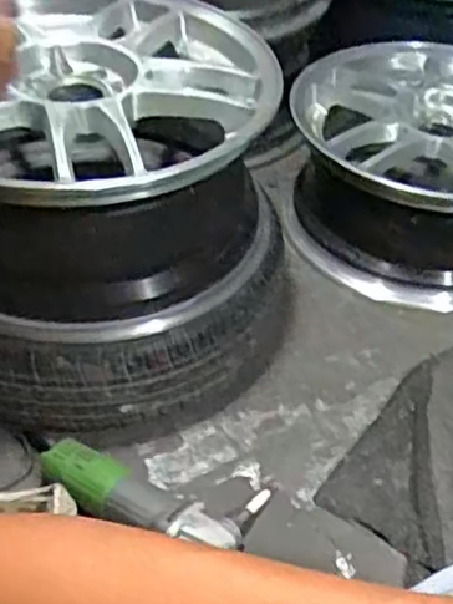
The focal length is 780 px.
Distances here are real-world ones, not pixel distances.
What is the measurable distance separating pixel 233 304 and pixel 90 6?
18.28 inches

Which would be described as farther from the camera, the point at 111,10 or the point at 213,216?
the point at 111,10

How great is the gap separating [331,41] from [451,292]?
643 mm

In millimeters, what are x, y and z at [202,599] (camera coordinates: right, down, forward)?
(-9, 105, 268)

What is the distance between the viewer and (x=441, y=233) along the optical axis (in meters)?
1.14

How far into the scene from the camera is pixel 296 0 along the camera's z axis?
4.706 feet

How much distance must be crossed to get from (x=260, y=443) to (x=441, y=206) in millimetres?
425

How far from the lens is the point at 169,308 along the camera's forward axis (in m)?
0.90

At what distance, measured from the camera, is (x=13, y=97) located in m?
0.88

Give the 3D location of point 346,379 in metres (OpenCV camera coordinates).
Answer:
(0.163, 0.105, 1.050)

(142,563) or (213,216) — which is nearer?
(142,563)

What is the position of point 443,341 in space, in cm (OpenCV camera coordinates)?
(31.4, 5.7, 111.1)

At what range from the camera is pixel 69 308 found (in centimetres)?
87.0

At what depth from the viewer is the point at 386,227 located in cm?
116.6

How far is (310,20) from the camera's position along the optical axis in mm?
1507

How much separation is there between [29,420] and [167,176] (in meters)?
0.36

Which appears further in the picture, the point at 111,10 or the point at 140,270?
the point at 111,10

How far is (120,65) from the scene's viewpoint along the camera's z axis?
3.203 ft

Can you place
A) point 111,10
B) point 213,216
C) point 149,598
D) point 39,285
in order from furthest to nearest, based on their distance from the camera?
point 111,10 > point 213,216 > point 39,285 > point 149,598

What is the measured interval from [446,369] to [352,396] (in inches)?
5.68

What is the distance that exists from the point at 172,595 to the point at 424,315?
37.91 inches

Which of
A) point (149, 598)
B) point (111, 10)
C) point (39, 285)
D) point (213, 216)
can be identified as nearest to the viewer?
point (149, 598)

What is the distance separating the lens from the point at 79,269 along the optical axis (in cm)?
85.5
